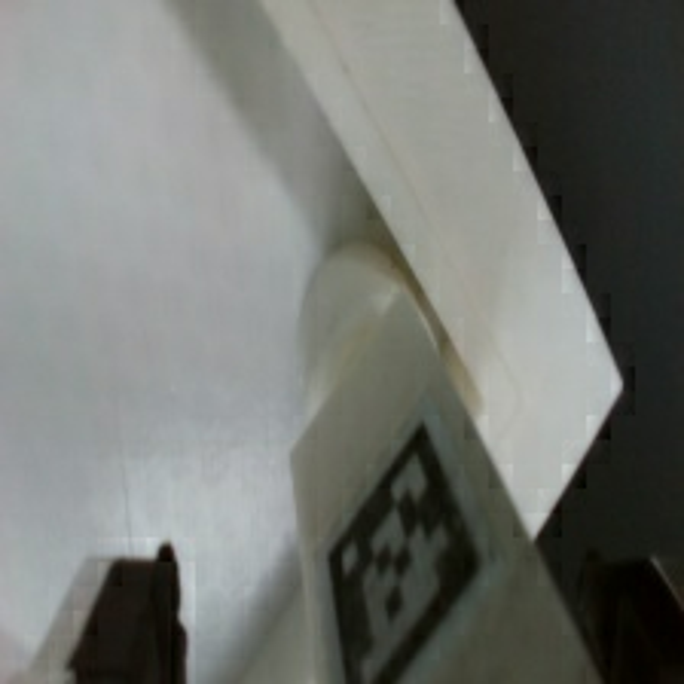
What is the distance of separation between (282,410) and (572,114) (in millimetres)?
93

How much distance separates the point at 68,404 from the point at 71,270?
0.021 m

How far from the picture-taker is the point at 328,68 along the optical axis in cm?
9.4

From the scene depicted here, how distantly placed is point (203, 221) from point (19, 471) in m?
0.063

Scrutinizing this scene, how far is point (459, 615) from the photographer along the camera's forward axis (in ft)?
0.210

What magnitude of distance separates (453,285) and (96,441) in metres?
0.097

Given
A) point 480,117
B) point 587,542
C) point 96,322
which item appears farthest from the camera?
point 587,542

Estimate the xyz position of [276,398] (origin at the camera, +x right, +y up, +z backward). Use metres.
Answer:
(-0.020, -0.010, -0.135)

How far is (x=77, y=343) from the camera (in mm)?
124

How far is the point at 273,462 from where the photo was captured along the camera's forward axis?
139 mm

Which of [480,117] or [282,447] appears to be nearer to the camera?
[480,117]

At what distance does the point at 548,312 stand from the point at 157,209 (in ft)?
0.312

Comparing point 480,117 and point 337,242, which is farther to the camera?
point 337,242

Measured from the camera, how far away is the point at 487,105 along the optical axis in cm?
10.0

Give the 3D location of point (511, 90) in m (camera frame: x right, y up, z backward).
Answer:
(0.044, 0.037, -0.129)

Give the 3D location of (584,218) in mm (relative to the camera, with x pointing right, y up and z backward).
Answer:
(69, 19, -140)

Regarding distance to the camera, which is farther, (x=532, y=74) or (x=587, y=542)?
(x=587, y=542)

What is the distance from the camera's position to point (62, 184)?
0.116 m

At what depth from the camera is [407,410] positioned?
0.272ft

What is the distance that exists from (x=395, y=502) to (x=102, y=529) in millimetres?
98

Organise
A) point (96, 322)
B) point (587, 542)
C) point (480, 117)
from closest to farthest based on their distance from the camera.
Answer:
1. point (480, 117)
2. point (96, 322)
3. point (587, 542)

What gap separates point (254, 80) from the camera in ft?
0.384

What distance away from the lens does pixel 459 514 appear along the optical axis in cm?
7.0
